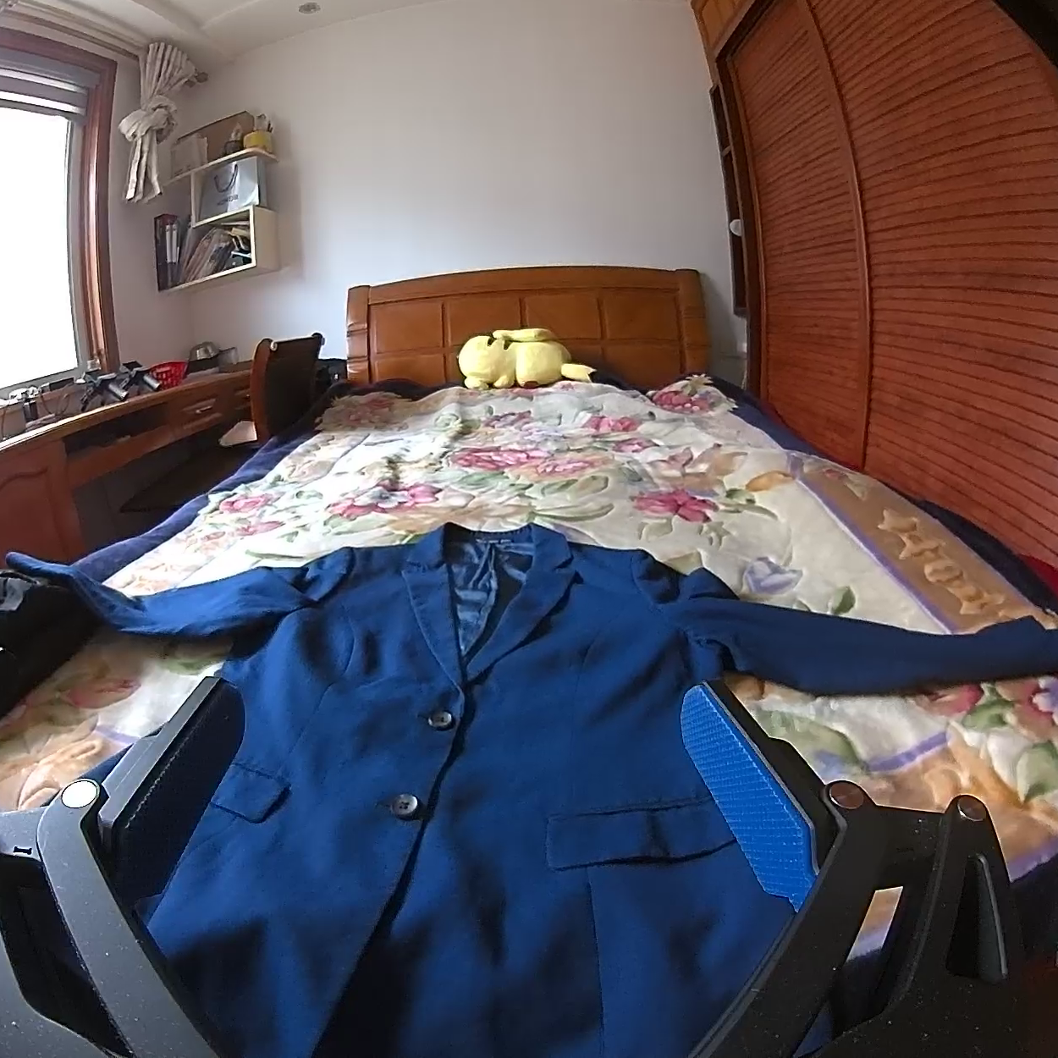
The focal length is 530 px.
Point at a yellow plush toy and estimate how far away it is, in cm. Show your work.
Position in the image: (510, 356)
Endpoints: (458, 362), (568, 353)
Apparent size = √((568 - 458)² + (362 - 353)²) = 110 px
Physical size ≈ 36.7 cm
Depth = focal length × physical size / apparent size = 530 × 36.7 / 110 = 176.8 cm
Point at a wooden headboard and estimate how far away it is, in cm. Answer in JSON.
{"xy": [633, 322], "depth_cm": 177.5}
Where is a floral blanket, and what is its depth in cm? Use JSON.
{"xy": [666, 475], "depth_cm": 94.5}
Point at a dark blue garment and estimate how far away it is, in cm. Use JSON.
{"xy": [562, 891], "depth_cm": 23.8}
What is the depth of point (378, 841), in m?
0.279
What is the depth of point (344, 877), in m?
0.250
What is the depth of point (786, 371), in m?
1.287
